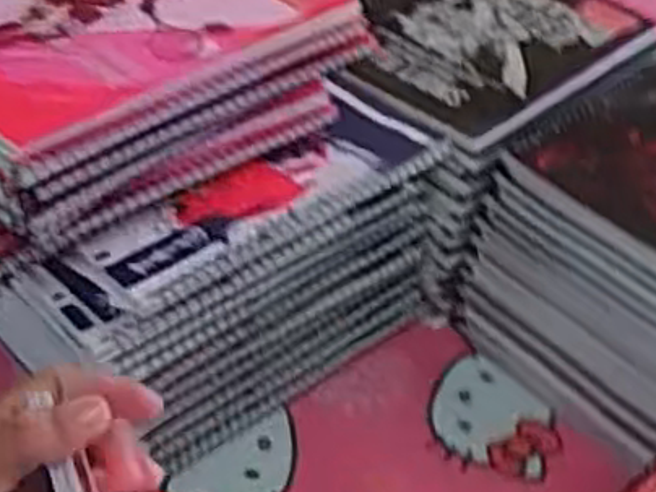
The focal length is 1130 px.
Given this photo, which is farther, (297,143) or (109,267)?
(297,143)

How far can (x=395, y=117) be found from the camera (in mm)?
617

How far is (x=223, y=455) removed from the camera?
572mm

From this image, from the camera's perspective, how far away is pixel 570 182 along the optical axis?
569 millimetres

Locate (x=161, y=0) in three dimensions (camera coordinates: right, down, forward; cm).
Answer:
(-8.0, -11.7, 54.0)

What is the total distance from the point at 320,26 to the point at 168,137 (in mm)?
100

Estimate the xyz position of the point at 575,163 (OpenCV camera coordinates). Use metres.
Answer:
(0.129, -0.043, 0.580)

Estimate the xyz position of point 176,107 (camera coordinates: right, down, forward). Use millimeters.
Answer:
(-67, -61, 495)

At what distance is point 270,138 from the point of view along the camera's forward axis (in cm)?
56.5

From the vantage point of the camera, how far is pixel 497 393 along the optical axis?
0.619 m

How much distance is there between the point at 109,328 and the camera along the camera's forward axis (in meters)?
0.497

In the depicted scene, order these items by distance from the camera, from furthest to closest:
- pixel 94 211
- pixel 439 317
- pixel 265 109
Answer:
pixel 439 317
pixel 265 109
pixel 94 211

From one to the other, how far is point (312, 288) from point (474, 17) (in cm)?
23.1

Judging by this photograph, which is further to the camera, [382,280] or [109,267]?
[382,280]

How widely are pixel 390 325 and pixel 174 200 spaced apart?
164 millimetres

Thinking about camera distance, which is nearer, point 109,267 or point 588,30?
point 109,267

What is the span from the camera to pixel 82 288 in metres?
0.508

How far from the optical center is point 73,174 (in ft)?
1.539

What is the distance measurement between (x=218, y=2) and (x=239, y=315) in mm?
152

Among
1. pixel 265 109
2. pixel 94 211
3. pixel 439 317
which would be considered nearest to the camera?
pixel 94 211

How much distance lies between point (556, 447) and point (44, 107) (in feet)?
1.030

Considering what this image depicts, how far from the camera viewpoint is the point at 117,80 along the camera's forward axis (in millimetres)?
492

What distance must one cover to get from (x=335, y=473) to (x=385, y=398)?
57 millimetres
